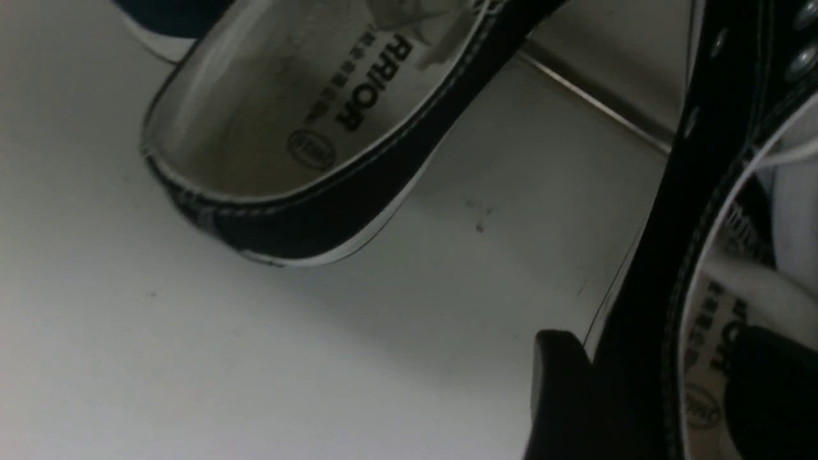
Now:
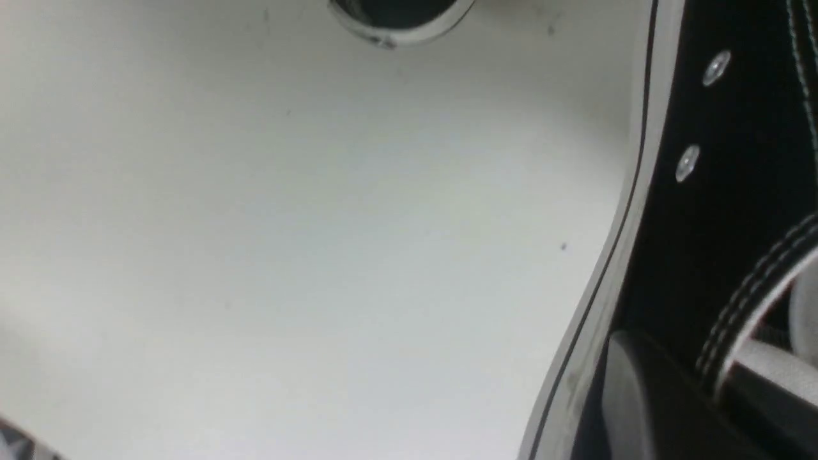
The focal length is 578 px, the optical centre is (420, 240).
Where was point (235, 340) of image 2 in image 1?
out of view
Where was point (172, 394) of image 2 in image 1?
out of view
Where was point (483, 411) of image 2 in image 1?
out of view
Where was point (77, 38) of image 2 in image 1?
out of view
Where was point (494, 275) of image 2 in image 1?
out of view
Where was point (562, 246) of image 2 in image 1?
out of view
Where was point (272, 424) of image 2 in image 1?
out of view
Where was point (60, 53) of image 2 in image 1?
out of view
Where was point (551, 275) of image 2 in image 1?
out of view
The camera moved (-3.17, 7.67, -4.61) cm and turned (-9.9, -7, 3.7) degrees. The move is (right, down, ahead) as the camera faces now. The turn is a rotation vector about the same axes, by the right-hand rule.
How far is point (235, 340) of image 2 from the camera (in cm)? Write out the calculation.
Match in image 1: out of view, so can't triangulate
Estimated depth ≈ 35.3 cm
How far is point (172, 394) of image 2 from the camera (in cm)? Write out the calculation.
Match in image 1: out of view, so can't triangulate
Estimated depth ≈ 36.1 cm
